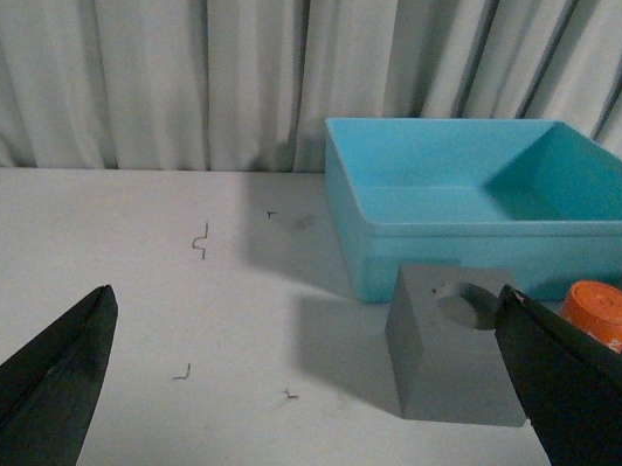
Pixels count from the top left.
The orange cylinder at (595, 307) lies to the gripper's right.
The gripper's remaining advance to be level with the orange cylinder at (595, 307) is 18.1 cm.
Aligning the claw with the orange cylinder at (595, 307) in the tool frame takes 24.9 cm to the right and 18.0 cm down.
